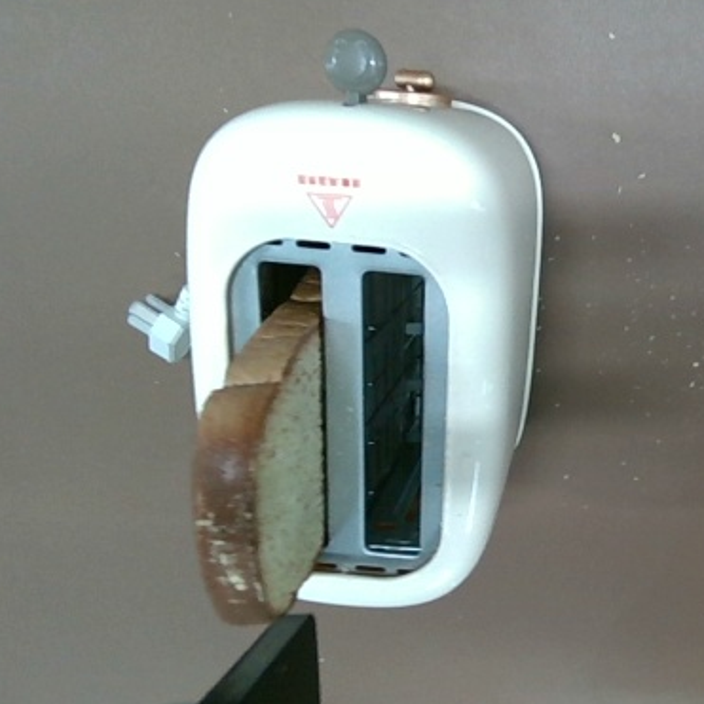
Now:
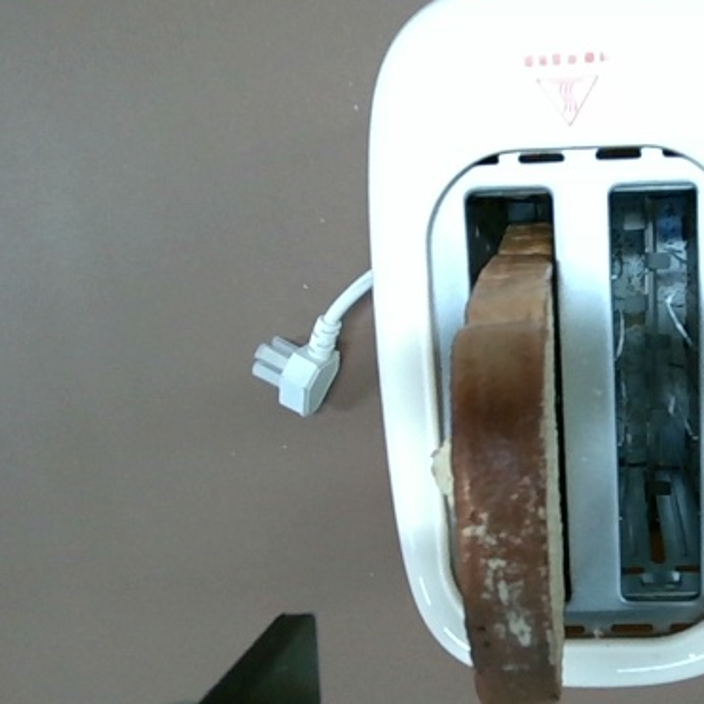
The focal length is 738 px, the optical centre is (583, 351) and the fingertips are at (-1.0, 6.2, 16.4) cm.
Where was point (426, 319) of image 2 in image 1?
[224, 346]
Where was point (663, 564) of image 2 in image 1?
[412, 523]
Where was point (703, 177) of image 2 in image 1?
[427, 273]
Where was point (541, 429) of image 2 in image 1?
[252, 464]
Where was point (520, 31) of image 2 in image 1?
[297, 155]
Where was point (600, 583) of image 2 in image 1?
[349, 536]
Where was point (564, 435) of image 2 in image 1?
[326, 435]
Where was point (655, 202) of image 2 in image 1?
[402, 277]
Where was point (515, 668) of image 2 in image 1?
[236, 602]
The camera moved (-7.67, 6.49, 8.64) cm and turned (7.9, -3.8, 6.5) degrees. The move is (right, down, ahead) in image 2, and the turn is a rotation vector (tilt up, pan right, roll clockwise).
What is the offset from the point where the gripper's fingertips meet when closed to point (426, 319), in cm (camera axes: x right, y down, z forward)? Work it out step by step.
Same point in image 1: (224, 346)
Lens distortion: small
Without the rotation = (224, 346) rotated by (-7.9, 3.8, -6.5) degrees = (286, 484)
Disparity in y = 484 - 319 = 165 px
Pixels from centre = 484 - 351 = 133 px
Depth = (focal length * move down - pixels from centre * move ahead) / disparity = (738 * 6.49 - 133 * 8.64) / 165 = (4789.62 - 1149.12) / 165 = 3640.5 / 165 = 22.1 cm
Right of the camera = (x - centre x) * depth / focal length = (426 - 583) * 22.1 / 738 = -4.7 cm
Down from the camera = (y - centre y) * depth / focal length = (319 - 351) * 22.1 / 738 = -1.0 cm
Offset = (right, down, depth) - fingertips = (-4.7, -1.0, 22.1) - (-1.0, 6.2, 16.4) = (-3.7, -7.2, 5.7) cm
Between the fingers? no
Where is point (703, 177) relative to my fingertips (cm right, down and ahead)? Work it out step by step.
Same point in image 1: (427, 273)
Lens distortion: small
Without the rotation = (427, 273) rotated by (-7.9, 3.8, -6.5) degrees = (476, 390)
Disparity in x = 476 - 703 = -227 px
Pixels from centre = 476 - 583 = -107 px
Depth = (focal length * move right - pixels from centre * move ahead) / disparity = (738 * (-7.67) - (-107) * 8.64) / (-227) = (-5660.46 - (-924.48)) / (-227) = -4735.98 / (-227) = 20.9 cm
Right of the camera = (x - centre x) * depth / focal length = (703 - 583) * 20.9 / 738 = 3.4 cm
Down from the camera = (y - centre y) * depth / focal length = (177 - 351) * 20.9 / 738 = -4.9 cm
Offset = (right, down, depth) - fingertips = (3.4, -4.9, 20.9) - (-1.0, 6.2, 16.4) = (4.4, -11.1, 4.5) cm
Between the fingers? no
